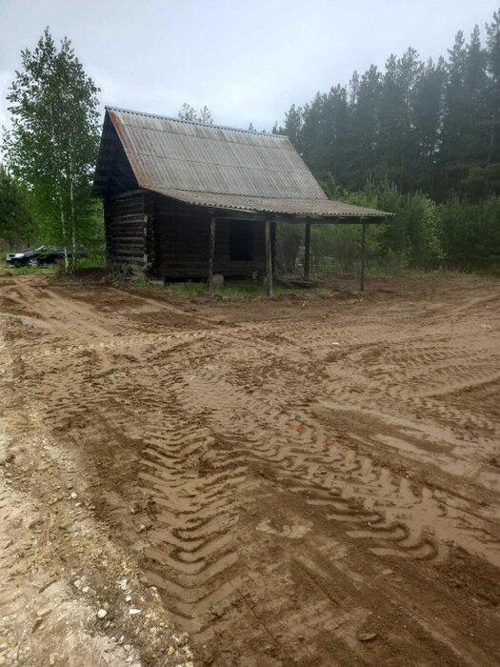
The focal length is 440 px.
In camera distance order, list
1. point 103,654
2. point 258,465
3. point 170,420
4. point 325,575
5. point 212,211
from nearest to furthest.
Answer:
1. point 103,654
2. point 325,575
3. point 258,465
4. point 170,420
5. point 212,211

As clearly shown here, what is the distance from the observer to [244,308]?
12.3 meters

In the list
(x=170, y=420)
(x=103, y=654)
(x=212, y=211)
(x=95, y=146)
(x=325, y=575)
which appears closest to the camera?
(x=103, y=654)

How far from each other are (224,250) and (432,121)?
3506cm

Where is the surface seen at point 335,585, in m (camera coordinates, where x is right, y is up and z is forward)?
(0.47, -1.40, 2.44)

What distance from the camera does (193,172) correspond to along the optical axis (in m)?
16.5

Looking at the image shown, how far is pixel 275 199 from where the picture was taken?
17.2 metres

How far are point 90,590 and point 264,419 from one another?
2588 mm

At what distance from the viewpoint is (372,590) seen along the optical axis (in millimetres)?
2404

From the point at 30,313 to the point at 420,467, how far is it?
31.9 feet

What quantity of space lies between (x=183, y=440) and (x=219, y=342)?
4154mm

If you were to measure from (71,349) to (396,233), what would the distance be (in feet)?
65.8

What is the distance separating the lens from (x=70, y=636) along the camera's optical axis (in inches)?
83.7

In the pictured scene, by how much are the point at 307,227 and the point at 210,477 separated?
49.9ft

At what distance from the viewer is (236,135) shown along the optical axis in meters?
19.8

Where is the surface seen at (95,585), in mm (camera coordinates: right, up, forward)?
(-851, -1390, 2426)

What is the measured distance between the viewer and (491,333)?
9.51 metres

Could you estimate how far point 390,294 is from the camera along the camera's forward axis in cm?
1622

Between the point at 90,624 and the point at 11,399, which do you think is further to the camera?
the point at 11,399

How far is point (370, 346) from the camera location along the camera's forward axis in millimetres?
8148

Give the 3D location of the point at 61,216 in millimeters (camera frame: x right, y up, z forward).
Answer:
(-7564, 4680, 17641)

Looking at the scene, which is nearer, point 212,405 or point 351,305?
point 212,405

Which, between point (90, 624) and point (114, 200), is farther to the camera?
point (114, 200)
